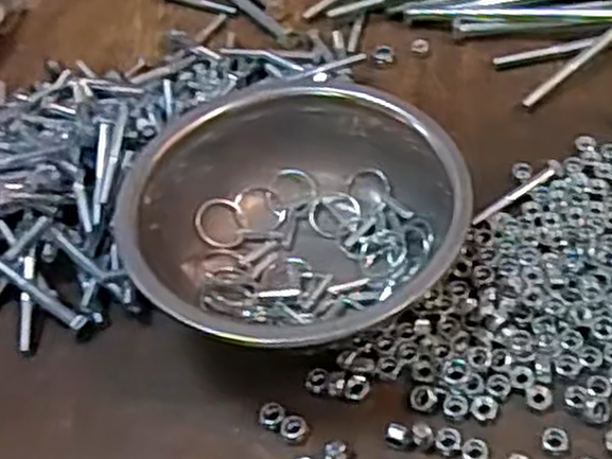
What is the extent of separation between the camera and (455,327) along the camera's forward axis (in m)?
0.439

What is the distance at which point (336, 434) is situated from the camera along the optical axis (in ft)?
1.369

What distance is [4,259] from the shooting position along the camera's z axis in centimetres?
50.2

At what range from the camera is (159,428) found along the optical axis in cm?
43.7

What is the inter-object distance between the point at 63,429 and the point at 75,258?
0.330 ft

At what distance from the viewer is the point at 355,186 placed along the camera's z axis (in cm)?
50.4

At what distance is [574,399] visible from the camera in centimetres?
40.0

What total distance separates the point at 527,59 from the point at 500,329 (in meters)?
0.247

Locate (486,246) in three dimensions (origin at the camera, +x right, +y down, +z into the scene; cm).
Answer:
(10.5, 0.9, 46.5)

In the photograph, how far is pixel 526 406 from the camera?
0.404 meters

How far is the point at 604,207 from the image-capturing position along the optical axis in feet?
1.555

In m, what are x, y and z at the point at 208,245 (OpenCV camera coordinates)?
(-0.052, 0.008, 0.487)

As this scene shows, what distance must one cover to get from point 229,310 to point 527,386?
0.160 m

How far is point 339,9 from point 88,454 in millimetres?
384

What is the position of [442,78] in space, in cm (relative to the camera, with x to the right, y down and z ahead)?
(10.2, -11.1, 58.9)

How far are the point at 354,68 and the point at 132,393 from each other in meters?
0.283

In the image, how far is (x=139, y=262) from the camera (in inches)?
16.79
